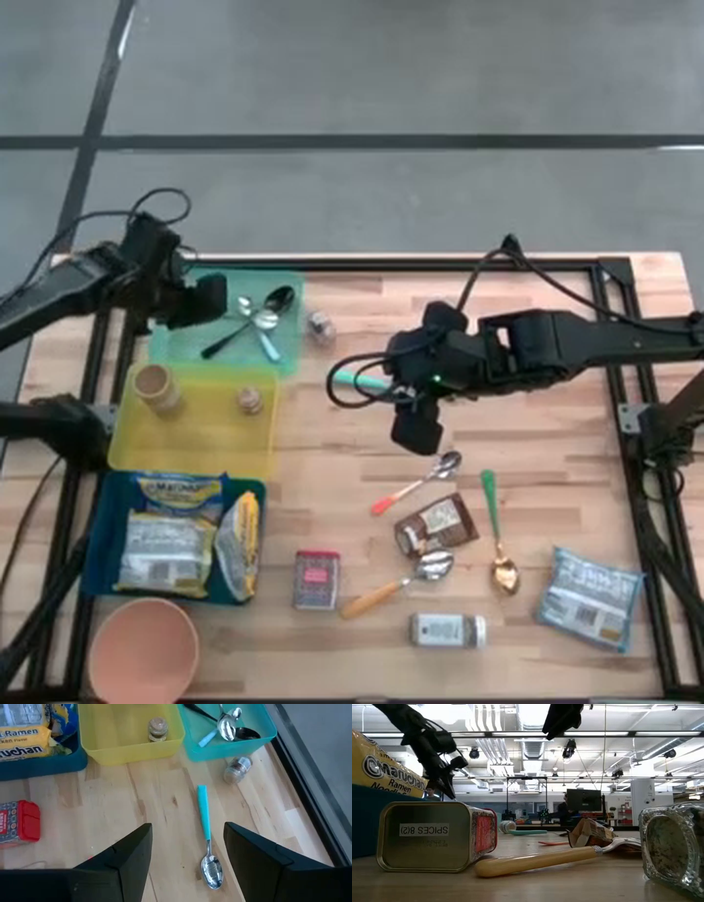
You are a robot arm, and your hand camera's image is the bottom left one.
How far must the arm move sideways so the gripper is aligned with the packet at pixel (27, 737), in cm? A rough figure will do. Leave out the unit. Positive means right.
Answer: -22
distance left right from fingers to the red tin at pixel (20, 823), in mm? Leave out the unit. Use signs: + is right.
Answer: -247
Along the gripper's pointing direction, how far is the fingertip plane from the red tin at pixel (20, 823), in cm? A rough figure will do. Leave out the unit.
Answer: 14
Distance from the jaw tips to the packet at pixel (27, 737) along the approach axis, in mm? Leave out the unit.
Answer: 172
